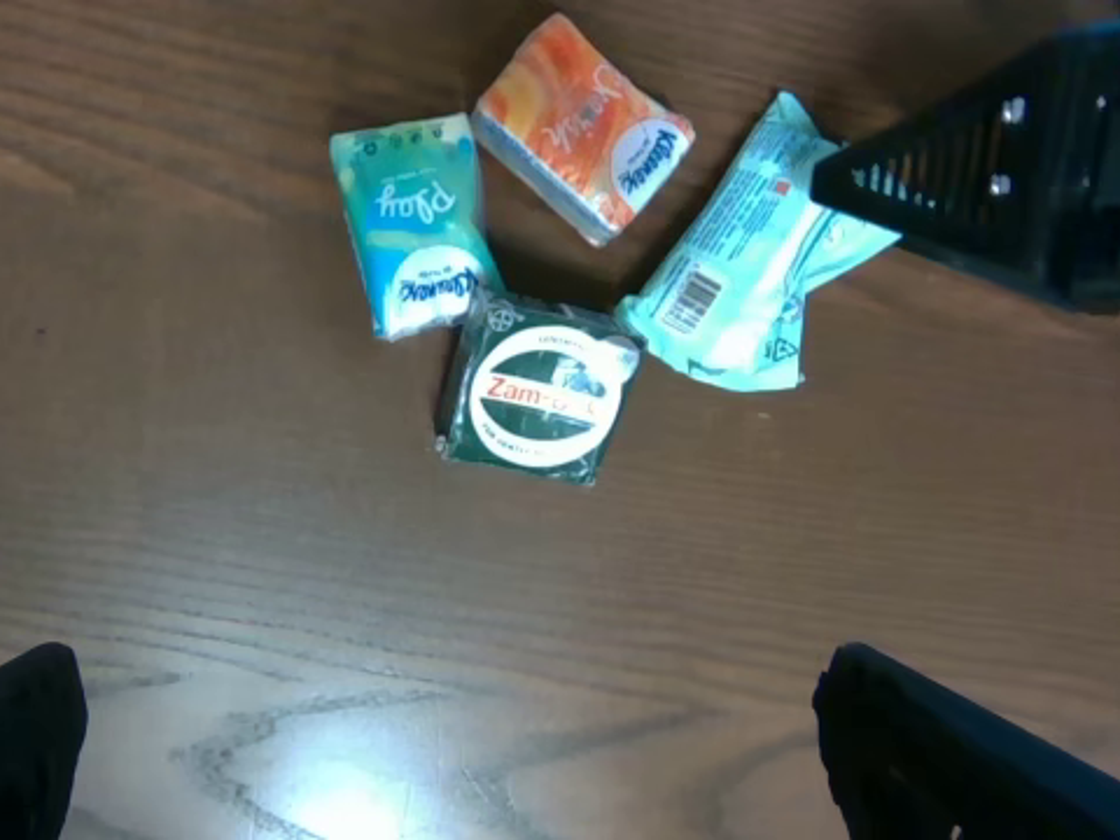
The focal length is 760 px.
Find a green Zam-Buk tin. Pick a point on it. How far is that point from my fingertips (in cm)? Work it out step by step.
Where the fingertips would meet: at (441, 690), depth: about 9.5 cm
Green Zam-Buk tin: at (547, 358), depth: about 27.5 cm
Forward = object depth - fingertip depth = 27.5 - 9.5 = 18.0 cm
Right of the fingertips: about 3.6 cm
Down from the fingertips: about -5.7 cm
Straight-line distance = sqrt(forward^2 + right^2 + down^2) = sqrt(18.0^2 + 3.6^2 + (-5.7)^2) = 19.2 cm
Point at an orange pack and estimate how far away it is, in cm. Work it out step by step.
Pixel: (593, 143)
Edges: (505, 67), (653, 193)
Apparent size = sqrt((653 - 505)^2 + (193 - 67)^2) = 194 px
True size: about 7.3 cm
Depth = focal length * true size / apparent size = 760 * 7.3 / 194 = 28.6 cm
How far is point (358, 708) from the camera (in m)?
0.306
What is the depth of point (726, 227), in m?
0.294
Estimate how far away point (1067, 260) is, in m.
0.216
